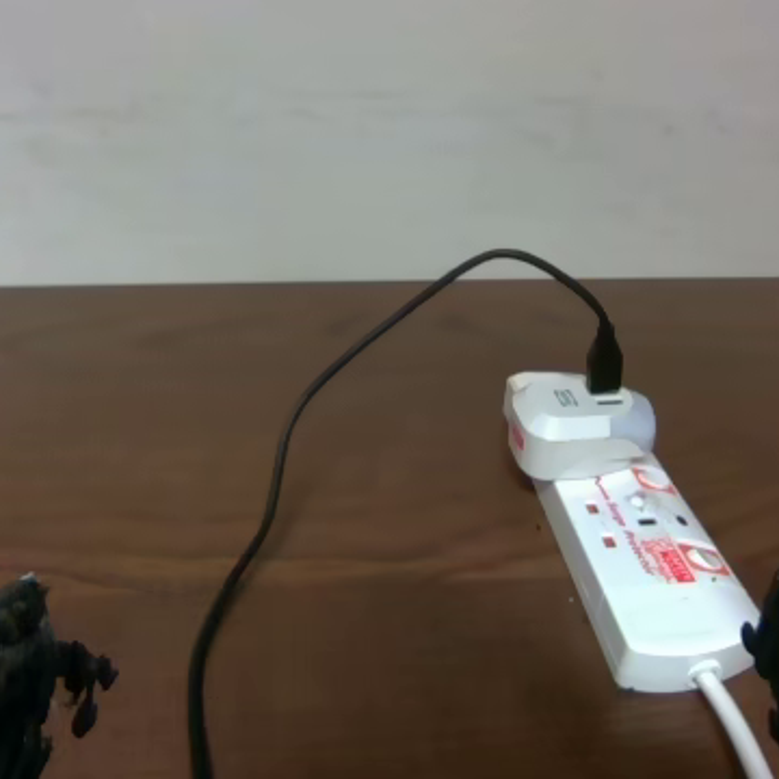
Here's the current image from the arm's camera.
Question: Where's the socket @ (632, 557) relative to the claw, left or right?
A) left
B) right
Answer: B) right

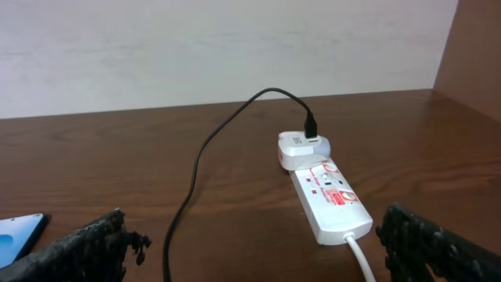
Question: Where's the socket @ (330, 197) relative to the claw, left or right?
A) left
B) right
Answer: B) right

